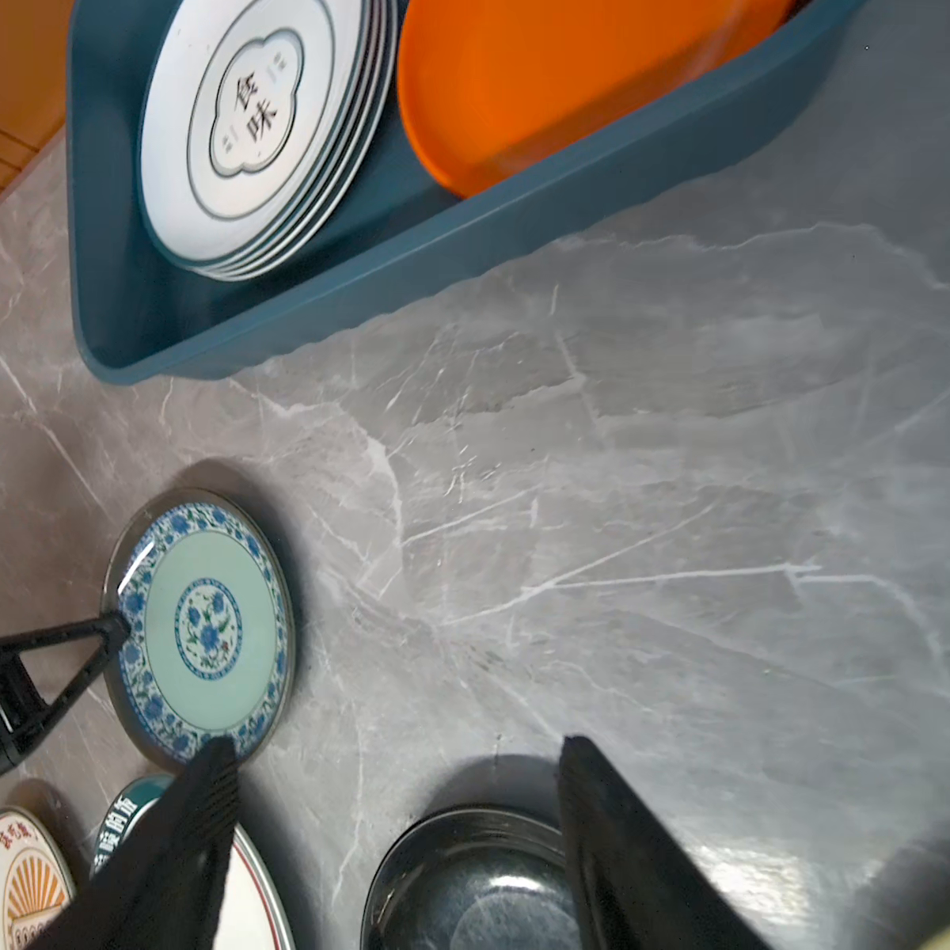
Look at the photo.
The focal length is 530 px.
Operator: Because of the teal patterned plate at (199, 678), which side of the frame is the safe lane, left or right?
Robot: right
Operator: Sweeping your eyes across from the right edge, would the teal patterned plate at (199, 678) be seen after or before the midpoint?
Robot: after
